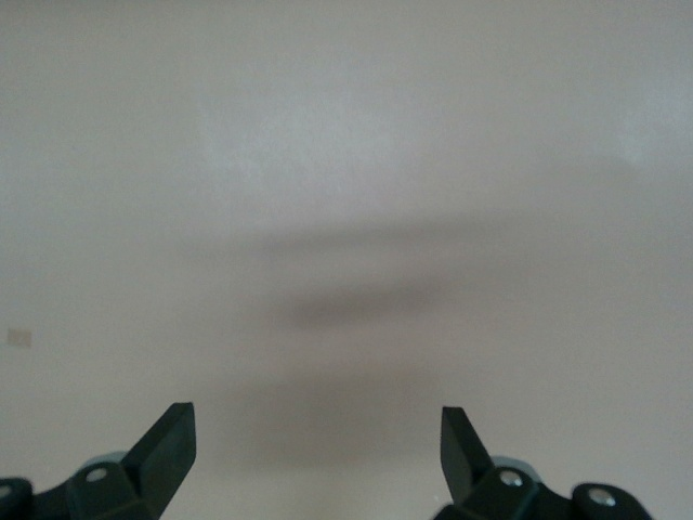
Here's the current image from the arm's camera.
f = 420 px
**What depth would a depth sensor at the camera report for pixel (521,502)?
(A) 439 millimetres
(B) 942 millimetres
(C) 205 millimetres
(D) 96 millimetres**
D

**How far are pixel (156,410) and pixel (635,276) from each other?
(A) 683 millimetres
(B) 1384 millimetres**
A

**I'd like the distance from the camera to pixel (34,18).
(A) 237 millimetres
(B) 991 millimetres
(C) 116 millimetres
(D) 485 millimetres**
D

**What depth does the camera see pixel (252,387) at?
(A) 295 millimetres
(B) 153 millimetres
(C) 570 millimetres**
C

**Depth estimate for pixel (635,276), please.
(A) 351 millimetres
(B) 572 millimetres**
B

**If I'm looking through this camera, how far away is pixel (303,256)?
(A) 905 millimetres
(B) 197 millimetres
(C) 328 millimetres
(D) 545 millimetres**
D

